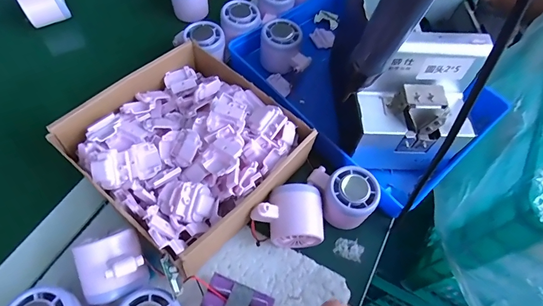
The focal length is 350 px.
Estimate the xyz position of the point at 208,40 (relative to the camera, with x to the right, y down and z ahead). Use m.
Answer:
(-0.084, -0.149, 0.461)

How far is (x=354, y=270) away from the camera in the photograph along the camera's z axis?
375 millimetres

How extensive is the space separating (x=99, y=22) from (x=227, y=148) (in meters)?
0.400

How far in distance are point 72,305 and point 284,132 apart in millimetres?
249

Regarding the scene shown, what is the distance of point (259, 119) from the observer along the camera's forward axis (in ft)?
1.236

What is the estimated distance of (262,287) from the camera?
35.5 cm

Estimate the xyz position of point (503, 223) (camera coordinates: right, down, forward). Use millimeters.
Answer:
(273, 83, 409)

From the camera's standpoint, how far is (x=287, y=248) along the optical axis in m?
0.374

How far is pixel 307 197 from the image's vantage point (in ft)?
1.163

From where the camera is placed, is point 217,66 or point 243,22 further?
point 243,22

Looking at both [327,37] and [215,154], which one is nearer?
[215,154]

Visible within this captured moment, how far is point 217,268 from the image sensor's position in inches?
14.16

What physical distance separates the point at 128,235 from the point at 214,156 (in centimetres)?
10.6

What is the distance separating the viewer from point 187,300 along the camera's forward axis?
1.125 ft

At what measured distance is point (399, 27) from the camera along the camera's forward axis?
0.832 ft

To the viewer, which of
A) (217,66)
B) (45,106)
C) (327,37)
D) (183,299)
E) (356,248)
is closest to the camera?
(183,299)

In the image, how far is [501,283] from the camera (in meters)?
0.457

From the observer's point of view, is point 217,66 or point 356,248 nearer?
point 356,248

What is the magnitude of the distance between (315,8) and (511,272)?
466 mm

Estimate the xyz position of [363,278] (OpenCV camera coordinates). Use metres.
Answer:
(0.099, 0.134, 0.373)

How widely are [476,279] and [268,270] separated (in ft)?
1.038

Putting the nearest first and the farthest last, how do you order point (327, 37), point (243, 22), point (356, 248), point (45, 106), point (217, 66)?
point (356, 248)
point (217, 66)
point (243, 22)
point (327, 37)
point (45, 106)

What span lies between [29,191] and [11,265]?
45.9 cm
